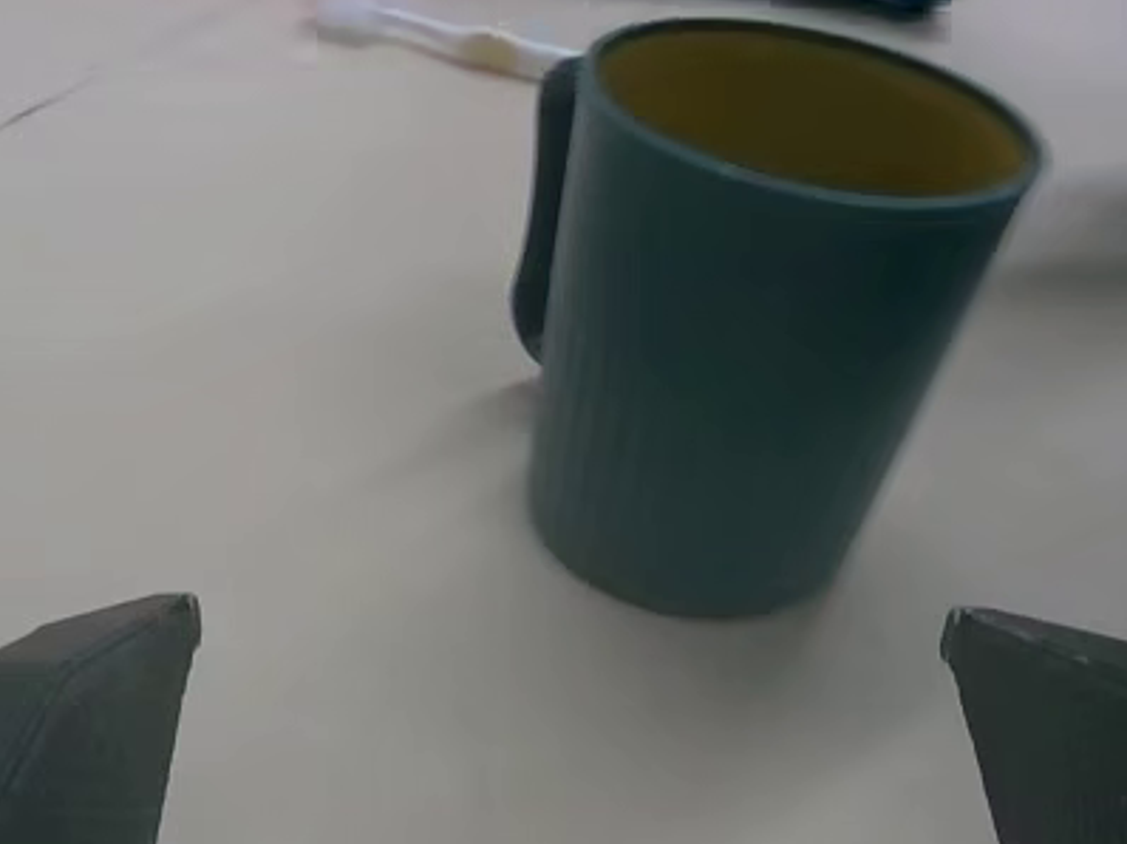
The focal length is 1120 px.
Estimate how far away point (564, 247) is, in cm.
19.8
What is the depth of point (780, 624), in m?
0.223
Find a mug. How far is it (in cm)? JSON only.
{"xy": [771, 208], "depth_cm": 16.3}
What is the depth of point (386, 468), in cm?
24.4
